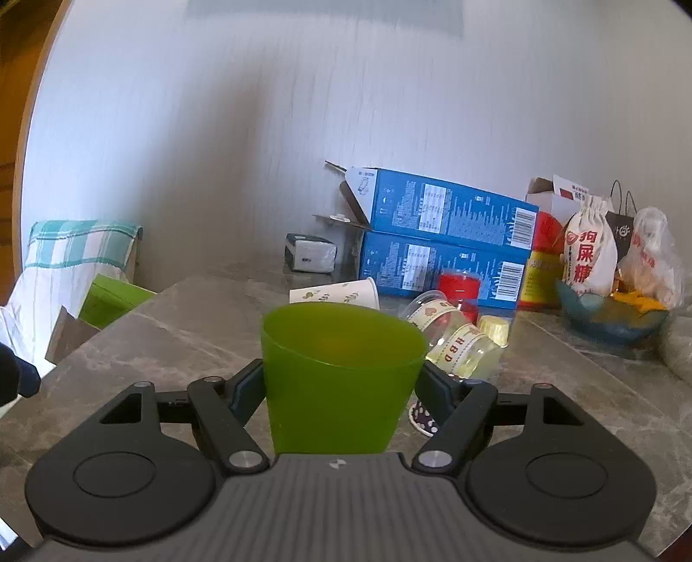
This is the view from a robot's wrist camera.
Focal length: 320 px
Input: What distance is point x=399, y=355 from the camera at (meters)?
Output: 0.136 meters
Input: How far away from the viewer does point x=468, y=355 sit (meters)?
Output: 0.222 meters
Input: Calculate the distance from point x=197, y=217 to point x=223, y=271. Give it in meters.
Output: 0.271 meters
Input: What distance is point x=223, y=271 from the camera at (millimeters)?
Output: 557 millimeters
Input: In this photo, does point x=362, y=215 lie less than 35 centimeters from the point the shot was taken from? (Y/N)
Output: N
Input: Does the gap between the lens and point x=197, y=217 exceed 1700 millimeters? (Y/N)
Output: N
